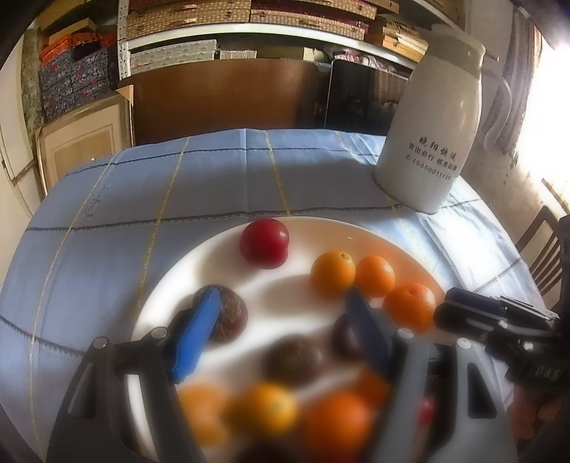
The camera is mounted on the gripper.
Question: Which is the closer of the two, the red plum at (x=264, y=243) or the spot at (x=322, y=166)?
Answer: red plum at (x=264, y=243)

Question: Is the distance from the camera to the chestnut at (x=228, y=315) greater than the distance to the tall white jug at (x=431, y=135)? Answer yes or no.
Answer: no

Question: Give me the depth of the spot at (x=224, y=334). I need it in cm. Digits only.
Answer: 12.9

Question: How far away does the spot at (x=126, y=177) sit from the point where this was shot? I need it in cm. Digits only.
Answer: 28.3

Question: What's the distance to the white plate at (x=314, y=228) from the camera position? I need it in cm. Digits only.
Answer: 20.0

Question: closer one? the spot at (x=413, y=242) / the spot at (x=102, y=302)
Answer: spot at (x=102, y=302)

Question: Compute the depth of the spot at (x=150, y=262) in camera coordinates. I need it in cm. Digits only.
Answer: 19.0

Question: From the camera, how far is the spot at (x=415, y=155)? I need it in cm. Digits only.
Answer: 24.7

